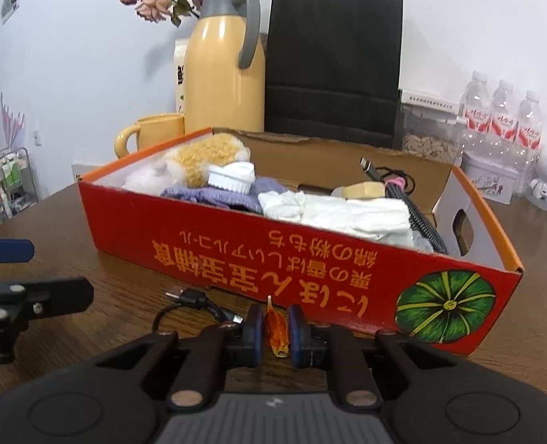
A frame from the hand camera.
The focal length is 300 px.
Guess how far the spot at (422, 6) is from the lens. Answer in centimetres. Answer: Roughly 43.0 cm
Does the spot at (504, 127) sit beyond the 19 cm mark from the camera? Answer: Yes
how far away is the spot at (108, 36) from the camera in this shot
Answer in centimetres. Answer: Roughly 74.2 cm
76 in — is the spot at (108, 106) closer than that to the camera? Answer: Yes
